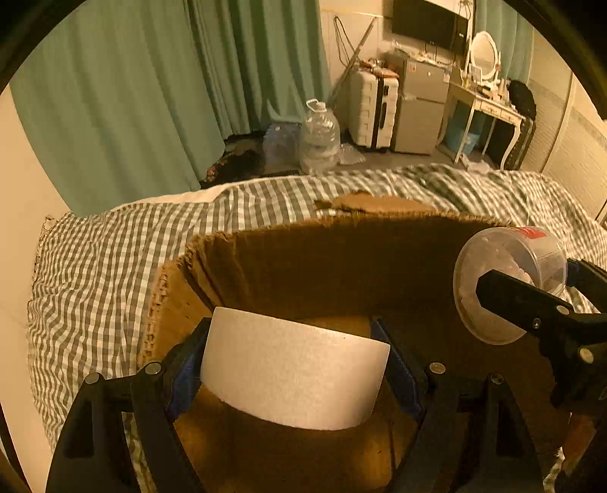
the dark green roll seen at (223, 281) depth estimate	No dark green roll in view
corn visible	No
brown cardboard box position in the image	(303, 265)
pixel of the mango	Not in the image
